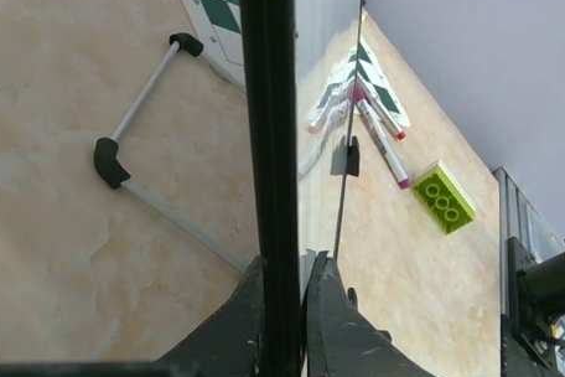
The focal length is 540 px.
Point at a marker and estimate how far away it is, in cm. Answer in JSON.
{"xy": [372, 120], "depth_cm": 54.6}
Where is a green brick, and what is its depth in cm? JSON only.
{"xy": [444, 201], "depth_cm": 54.2}
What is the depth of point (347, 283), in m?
0.370
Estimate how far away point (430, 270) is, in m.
0.478
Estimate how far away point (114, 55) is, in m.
0.311
